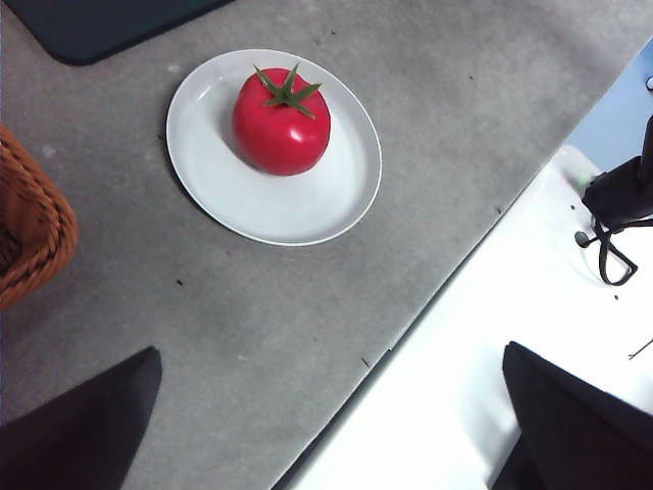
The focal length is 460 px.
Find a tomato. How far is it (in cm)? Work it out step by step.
Pixel: (282, 117)
Edge pixels: (278, 68), (284, 174)
Apparent span = sqrt((284 - 278)^2 + (174 - 68)^2) = 106 px
True span ≈ 8.2 cm
Depth = focal length * true span / apparent span = 460 * 8.2 / 106 = 35.6 cm
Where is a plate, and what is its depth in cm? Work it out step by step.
Pixel: (307, 208)
Edge pixels: (196, 69), (352, 226)
Apparent span = sqrt((352 - 196)^2 + (226 - 69)^2) = 221 px
True span ≈ 18.8 cm
Depth = focal length * true span / apparent span = 460 * 18.8 / 221 = 39.1 cm
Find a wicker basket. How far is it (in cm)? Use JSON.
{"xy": [39, 234], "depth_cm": 28.1}
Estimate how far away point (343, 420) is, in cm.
35.9
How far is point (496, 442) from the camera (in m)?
0.40
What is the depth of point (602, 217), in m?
0.52
